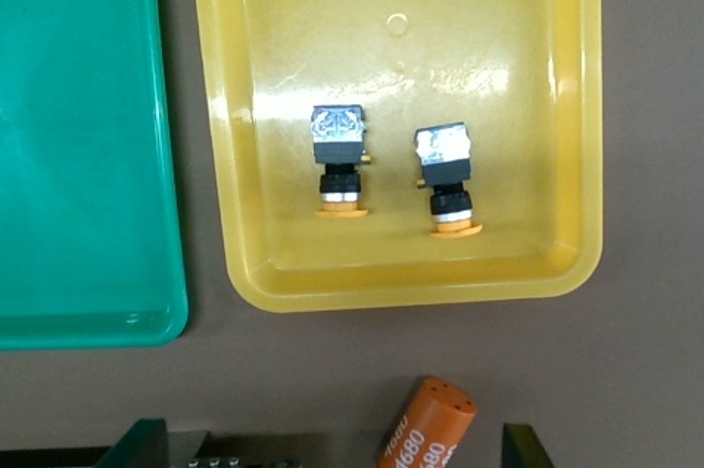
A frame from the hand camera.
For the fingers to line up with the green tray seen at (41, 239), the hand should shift 0.244 m to the left.
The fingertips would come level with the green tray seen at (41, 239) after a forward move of 0.276 m.
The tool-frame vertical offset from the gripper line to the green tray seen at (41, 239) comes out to 0.022 m up.
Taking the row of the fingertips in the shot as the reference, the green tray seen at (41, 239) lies above it.
